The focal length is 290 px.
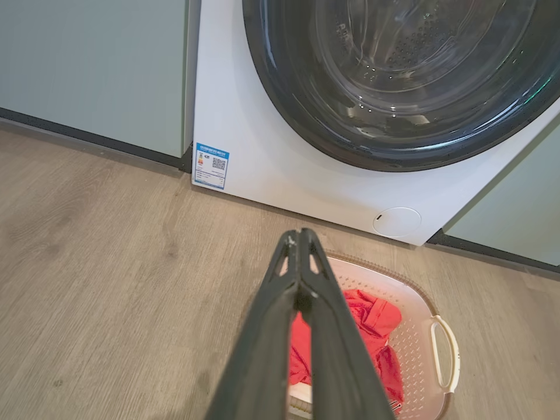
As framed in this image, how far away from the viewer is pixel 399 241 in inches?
28.48

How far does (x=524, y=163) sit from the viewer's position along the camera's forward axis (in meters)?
0.515

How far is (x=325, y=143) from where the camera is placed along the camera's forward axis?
49.4cm

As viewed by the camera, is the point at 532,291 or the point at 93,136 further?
the point at 532,291

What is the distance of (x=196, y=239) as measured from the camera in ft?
2.013

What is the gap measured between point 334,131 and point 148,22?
0.331m

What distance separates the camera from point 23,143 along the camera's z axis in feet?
2.198

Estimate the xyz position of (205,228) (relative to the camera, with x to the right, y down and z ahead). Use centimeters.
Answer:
(-16.0, 4.0, 63.6)

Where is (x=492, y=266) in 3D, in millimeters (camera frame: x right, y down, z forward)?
(633, 170, 794)

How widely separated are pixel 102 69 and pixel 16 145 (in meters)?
0.340

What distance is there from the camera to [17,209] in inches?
22.29

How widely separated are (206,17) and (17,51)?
360 mm

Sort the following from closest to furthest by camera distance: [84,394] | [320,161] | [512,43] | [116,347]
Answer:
[512,43] → [84,394] → [116,347] → [320,161]

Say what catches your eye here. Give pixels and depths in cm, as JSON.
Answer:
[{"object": "basket", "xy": [430, 303], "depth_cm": 46.1}]

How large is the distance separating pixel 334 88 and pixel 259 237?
35.2 cm

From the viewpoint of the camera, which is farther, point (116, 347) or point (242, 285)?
point (242, 285)

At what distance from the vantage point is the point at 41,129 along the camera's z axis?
2.326ft

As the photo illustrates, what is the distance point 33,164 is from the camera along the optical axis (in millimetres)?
641
